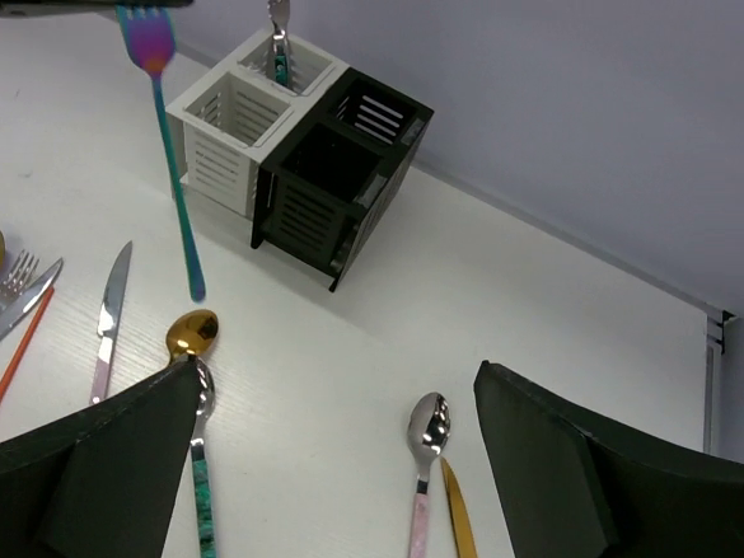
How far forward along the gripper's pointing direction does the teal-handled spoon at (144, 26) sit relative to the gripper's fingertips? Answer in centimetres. approximately 17.3 cm
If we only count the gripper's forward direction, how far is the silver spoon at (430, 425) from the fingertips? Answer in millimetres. approximately 142 mm
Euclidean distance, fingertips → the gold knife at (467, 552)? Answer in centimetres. approximately 37.6 cm
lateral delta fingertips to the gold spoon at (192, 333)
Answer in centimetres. 13.9 cm to the left
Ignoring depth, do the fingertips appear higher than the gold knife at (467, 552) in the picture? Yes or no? yes
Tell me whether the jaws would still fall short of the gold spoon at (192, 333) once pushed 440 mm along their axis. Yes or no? no
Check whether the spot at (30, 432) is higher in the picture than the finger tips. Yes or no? no
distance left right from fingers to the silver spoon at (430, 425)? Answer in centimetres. 9.0 cm to the right
